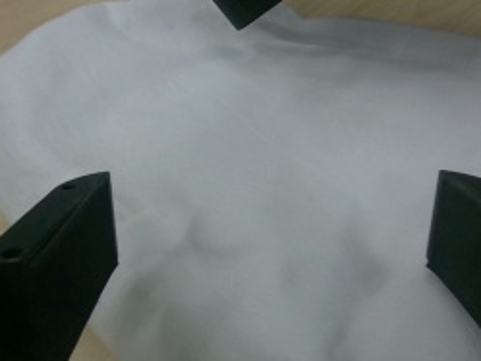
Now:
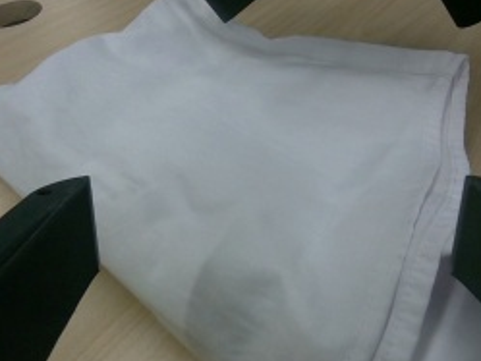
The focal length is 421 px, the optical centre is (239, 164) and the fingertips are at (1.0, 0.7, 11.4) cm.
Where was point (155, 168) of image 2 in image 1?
[152, 186]
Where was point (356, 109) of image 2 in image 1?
[409, 120]
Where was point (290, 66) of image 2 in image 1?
[327, 57]
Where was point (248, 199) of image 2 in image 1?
[264, 239]
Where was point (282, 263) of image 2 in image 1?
[311, 353]
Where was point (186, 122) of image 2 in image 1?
[194, 123]
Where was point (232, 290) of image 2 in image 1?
out of view
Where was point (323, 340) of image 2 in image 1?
out of view
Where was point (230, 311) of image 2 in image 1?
out of view
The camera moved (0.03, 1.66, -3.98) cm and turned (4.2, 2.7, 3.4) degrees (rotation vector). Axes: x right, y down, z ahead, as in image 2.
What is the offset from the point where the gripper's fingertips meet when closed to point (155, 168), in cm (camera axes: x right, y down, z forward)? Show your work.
Match in image 1: (152, 186)
Lens distortion: small
Without the rotation = (152, 186) rotated by (-4.2, -2.7, -3.4) degrees = (133, 223)
Parallax in y = 223 - 168 = 55 px
Pixels from centre = 223 - 164 = 59 px
Depth = (focal length × move down - pixels from centre × move ahead) / parallax = (421 × 1.66 - 59 × (-3.98)) / 55 = (698.86 - (-234.82)) / 55 = 933.68 / 55 = 17.0 cm
Right of the camera = (x - centre x) × depth / focal length = (155 - 239) × 17.0 / 421 = -3.4 cm
Down from the camera = (y - centre y) × depth / focal length = (168 - 164) × 17.0 / 421 = 0.2 cm
From the fingertips = (right, down, depth) - fingertips = (-3.4, 0.2, 17.0) - (1.0, 0.7, 11.4) = (-4.4, -0.5, 5.6) cm
If I closed now, would that point be between the fingertips? no
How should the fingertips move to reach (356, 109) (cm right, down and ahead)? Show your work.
Match in image 1: (409, 120)
Lens distortion: small
Without the rotation = (409, 120) rotated by (-4.2, -2.7, -3.4) degrees = (384, 142)
Parallax in y = 142 - 109 = 33 px
Pixels from centre = 142 - 164 = -22 px
Depth = (focal length × move down - pixels from centre × move ahead) / parallax = (421 × 1.66 - (-22) × (-3.98)) / 33 = (698.86 - 87.56) / 33 = 611.3 / 33 = 18.5 cm
Right of the camera = (x - centre x) × depth / focal length = (356 - 239) × 18.5 / 421 = 5.1 cm
Down from the camera = (y - centre y) × depth / focal length = (109 - 164) × 18.5 / 421 = -2.4 cm
From the fingertips = (right, down, depth) - fingertips = (5.1, -2.4, 18.5) - (1.0, 0.7, 11.4) = (4.1, -3.1, 7.1) cm
If I closed now, would that point be between the fingertips? no
